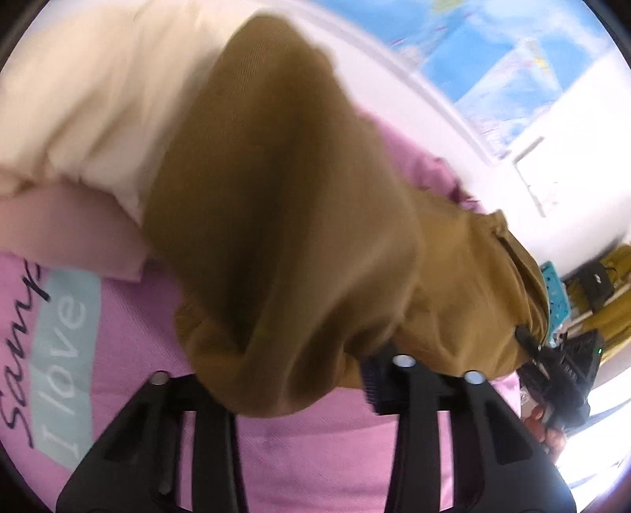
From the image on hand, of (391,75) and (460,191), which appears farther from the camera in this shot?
(460,191)

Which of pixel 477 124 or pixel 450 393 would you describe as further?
pixel 477 124

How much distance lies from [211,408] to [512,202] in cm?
54.0

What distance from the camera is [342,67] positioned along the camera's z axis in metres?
0.25

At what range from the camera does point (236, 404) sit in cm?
6.3

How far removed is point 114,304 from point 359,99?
345 mm

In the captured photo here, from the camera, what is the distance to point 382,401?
0.07m

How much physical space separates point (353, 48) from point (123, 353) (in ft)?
1.21

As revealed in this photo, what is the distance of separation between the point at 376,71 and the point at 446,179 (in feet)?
0.67

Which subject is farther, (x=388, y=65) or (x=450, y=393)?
(x=388, y=65)

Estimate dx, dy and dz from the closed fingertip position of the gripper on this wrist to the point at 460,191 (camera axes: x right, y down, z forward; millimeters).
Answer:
(254, -148, 234)

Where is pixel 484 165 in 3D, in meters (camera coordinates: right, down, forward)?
(0.283, -0.152, 0.319)

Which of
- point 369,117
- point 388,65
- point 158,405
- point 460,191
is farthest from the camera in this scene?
point 460,191

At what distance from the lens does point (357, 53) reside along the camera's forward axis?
0.23m

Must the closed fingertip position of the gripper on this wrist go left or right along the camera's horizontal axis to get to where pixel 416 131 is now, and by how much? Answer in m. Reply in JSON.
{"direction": "right", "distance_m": 0.148}

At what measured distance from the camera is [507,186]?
1.103ft

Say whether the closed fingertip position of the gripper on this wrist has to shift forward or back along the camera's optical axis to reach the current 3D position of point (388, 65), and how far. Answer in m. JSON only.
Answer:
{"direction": "forward", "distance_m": 0.102}

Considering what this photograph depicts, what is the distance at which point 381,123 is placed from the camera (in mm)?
296

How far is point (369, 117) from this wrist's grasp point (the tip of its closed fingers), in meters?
0.29

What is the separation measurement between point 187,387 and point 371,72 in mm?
354

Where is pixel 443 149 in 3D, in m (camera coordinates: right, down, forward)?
(0.200, -0.166, 0.318)

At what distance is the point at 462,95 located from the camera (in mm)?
238

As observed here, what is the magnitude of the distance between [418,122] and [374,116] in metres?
0.07

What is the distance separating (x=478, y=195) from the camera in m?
0.37

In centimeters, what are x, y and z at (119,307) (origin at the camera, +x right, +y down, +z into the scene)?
(-10.9, 2.8, 10.1)

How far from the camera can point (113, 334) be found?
9.3 centimetres

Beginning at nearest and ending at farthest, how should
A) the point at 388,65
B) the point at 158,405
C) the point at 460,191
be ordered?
the point at 158,405
the point at 388,65
the point at 460,191
